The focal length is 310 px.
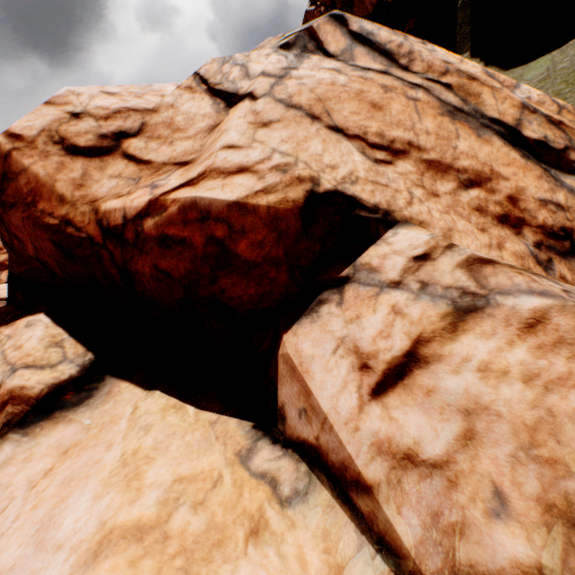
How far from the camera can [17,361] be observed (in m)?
4.34

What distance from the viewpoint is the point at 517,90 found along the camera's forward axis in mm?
7816

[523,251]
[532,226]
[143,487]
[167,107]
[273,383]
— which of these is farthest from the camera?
[167,107]

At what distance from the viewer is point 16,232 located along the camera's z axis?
5.59m

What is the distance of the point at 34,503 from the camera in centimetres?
318

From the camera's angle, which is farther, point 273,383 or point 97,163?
point 97,163

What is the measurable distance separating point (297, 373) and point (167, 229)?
271cm

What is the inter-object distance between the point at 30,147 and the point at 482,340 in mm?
7306

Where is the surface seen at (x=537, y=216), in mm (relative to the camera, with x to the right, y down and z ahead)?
(4725, -1343, 5830)

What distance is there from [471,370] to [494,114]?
6654 millimetres

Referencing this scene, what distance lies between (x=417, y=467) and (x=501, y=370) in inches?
44.2

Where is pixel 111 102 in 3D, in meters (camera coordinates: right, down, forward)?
(-3.49, -3.69, 6.12)

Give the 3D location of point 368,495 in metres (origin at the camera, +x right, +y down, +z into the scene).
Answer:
(0.72, 1.85, 2.79)

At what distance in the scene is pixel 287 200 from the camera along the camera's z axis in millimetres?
4060

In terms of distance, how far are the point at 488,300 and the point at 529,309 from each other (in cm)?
33

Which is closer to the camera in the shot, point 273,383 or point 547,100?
point 273,383

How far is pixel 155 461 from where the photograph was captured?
10.9 feet

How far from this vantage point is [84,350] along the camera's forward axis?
200 inches

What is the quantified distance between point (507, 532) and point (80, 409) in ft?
16.3

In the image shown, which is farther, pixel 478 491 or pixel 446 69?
pixel 446 69

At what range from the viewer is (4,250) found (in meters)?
36.5

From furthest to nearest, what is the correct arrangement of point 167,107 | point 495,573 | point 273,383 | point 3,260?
point 3,260 → point 167,107 → point 273,383 → point 495,573

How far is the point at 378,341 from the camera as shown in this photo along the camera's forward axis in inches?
134
